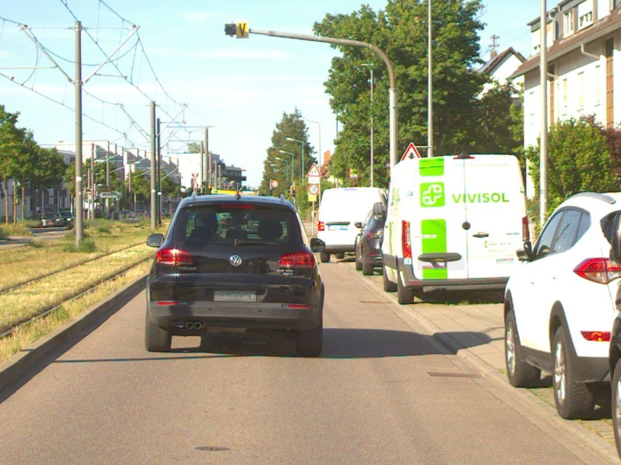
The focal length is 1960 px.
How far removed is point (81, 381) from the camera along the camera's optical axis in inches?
661

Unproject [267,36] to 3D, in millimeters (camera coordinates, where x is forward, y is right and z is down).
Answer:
(46183, -1009, -4568)

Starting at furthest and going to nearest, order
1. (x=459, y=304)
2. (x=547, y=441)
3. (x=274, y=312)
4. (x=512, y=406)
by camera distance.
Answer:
1. (x=459, y=304)
2. (x=274, y=312)
3. (x=512, y=406)
4. (x=547, y=441)

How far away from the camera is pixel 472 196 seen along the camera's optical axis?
97.1 feet

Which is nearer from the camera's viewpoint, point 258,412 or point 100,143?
point 258,412

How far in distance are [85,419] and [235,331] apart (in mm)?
5765

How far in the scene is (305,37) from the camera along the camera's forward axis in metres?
46.7

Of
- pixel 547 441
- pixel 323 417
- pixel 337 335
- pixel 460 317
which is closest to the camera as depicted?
pixel 547 441

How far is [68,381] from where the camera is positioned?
16.7 m

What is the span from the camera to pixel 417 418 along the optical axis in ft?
47.9

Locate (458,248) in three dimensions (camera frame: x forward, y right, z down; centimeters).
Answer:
(2960, 222, 23)

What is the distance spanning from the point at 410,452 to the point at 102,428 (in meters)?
2.22

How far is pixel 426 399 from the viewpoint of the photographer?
16.1m

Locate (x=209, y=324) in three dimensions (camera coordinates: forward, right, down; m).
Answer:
(19.61, -1.01, 0.92)

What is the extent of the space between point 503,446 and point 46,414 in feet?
11.2

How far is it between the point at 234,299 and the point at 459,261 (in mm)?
10610

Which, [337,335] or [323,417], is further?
[337,335]

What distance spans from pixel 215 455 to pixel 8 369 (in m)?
5.92

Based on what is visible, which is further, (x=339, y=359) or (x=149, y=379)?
(x=339, y=359)

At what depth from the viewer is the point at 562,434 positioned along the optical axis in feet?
45.6

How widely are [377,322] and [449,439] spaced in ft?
42.3

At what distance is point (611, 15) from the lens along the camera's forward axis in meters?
68.8

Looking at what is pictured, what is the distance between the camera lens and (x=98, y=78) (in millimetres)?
61182
